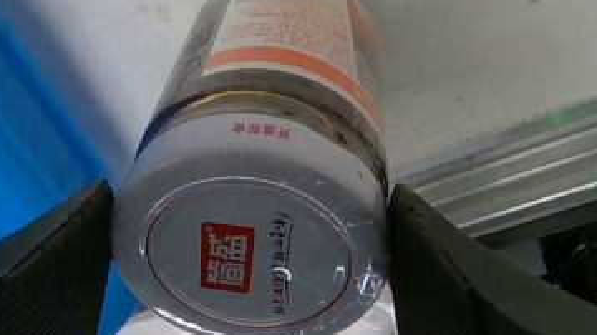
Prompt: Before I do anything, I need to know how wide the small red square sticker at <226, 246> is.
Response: The width of the small red square sticker at <226, 246> is 11 millimeters.

